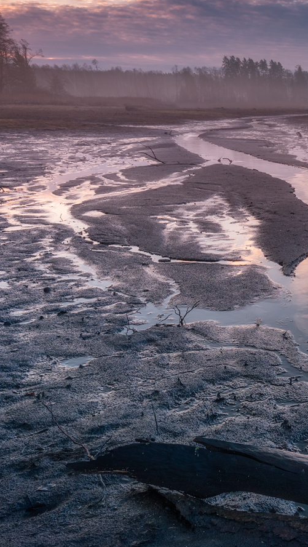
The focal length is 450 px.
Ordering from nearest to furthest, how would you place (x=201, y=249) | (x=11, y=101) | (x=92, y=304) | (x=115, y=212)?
(x=92, y=304)
(x=201, y=249)
(x=115, y=212)
(x=11, y=101)

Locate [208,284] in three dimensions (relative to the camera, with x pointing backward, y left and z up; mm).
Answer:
(-5457, -650, -127)

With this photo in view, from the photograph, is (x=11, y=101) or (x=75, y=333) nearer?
(x=75, y=333)

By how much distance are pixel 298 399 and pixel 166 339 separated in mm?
1266

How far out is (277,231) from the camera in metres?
7.62

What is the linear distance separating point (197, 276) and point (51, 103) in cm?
5452

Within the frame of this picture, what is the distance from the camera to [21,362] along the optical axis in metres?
3.73

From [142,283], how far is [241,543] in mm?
3533

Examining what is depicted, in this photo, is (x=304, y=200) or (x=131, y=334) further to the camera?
(x=304, y=200)

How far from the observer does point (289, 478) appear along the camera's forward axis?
8.21 feet

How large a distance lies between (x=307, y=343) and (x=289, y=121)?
41.4 m

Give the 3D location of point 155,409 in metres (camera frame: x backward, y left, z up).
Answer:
(-3.16, 0.00, -0.94)

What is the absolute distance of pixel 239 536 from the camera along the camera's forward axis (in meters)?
2.19

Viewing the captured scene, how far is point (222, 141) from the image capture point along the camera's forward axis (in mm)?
24387

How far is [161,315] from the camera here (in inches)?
184

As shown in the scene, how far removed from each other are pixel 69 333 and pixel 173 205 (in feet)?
19.4

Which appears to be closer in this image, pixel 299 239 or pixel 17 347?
pixel 17 347

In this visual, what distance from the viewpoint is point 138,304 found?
4.89 m

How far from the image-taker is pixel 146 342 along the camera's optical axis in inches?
161

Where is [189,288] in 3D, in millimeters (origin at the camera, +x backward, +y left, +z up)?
(-5347, -412, -176)

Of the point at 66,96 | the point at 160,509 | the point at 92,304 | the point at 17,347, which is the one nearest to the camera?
the point at 160,509

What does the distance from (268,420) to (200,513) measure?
0.97 meters

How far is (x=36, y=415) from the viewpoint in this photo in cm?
306
